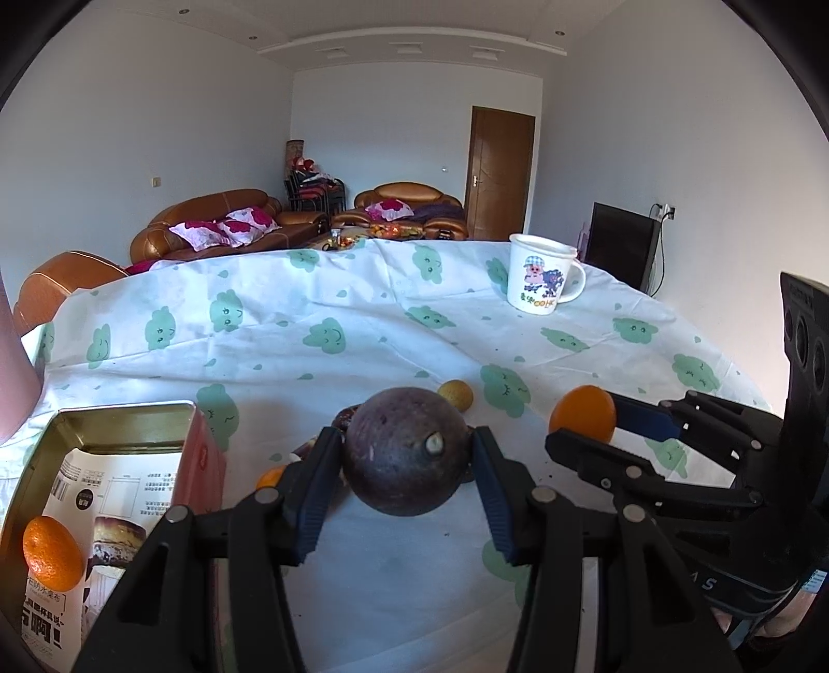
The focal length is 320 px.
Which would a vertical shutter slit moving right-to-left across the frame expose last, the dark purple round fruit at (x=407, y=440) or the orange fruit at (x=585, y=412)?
The dark purple round fruit
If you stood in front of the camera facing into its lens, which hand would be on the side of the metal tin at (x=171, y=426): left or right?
Right
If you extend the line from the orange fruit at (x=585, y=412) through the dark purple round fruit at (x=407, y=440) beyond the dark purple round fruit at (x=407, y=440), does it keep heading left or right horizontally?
Left
